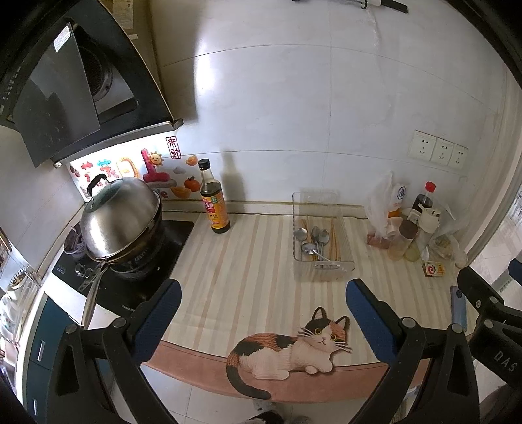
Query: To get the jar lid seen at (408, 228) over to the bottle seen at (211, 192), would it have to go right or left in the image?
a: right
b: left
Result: b
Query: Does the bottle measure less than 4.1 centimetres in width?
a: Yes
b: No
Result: b
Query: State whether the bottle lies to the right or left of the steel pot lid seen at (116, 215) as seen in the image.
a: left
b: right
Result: b
